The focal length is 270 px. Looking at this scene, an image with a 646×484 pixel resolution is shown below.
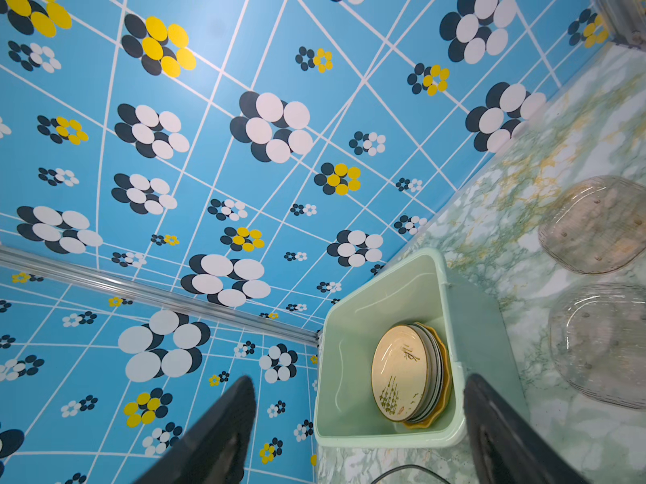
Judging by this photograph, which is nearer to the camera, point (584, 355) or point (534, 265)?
point (584, 355)

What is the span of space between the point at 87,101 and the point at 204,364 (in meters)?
0.682

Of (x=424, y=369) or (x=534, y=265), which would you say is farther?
(x=424, y=369)

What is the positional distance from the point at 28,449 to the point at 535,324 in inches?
39.72

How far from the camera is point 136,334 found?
0.832m

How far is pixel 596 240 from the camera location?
1.230ft

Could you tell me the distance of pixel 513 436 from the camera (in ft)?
0.216

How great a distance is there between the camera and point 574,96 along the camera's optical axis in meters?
0.485

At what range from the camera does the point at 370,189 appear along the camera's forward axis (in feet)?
2.364

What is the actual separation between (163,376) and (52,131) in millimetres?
607

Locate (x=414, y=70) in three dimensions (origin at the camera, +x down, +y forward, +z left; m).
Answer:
(-0.336, 0.543, -0.193)

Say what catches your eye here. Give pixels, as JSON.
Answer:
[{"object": "yellow scalloped plate", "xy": [446, 369]}]

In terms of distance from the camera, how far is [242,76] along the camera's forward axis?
56.2 centimetres

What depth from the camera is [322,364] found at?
0.613m

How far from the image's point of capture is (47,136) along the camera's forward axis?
0.638 meters

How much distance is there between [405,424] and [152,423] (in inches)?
25.05

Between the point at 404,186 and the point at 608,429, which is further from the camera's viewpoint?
the point at 404,186

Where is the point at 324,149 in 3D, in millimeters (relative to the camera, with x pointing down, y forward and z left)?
(-210, 652, -8)
